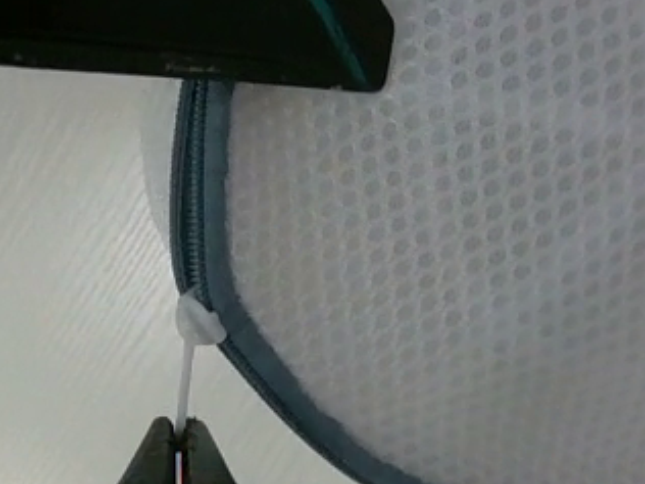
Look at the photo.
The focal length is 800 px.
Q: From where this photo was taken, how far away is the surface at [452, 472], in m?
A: 0.182 m
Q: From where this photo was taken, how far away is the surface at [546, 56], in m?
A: 0.186 m
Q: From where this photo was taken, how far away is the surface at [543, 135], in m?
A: 0.188 m
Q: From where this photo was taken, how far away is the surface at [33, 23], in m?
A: 0.109 m
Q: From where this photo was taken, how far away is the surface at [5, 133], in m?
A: 0.267 m
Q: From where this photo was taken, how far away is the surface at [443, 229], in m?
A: 0.182 m
